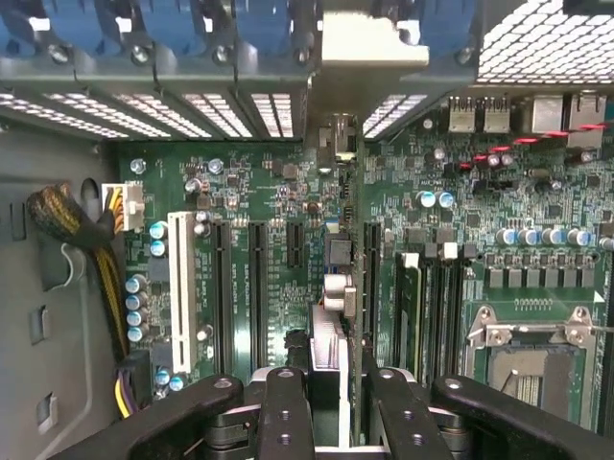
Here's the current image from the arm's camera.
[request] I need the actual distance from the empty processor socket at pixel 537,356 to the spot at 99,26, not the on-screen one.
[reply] Straight line: 0.251 m.
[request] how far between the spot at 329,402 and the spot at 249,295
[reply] They're about 0.103 m apart.
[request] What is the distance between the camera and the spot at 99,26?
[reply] About 0.083 m.
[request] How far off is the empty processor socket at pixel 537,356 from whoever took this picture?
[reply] It's 0.215 m away.
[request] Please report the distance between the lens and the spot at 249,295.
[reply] The spot at 249,295 sits about 0.210 m away.
